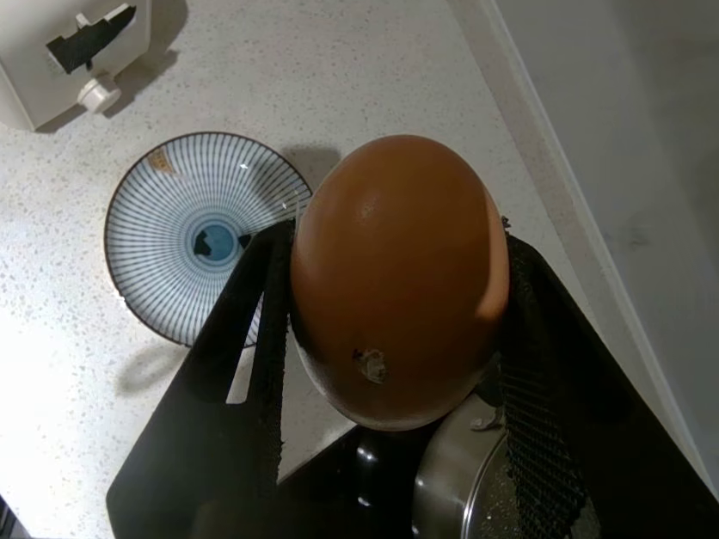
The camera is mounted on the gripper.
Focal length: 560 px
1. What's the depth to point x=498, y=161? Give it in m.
0.565 metres
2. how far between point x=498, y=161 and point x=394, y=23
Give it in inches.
6.6 inches
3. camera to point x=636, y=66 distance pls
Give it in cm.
48.9 centimetres
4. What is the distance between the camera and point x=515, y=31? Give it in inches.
22.0 inches
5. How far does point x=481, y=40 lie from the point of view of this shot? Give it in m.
0.560 metres
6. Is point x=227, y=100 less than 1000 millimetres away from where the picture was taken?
yes
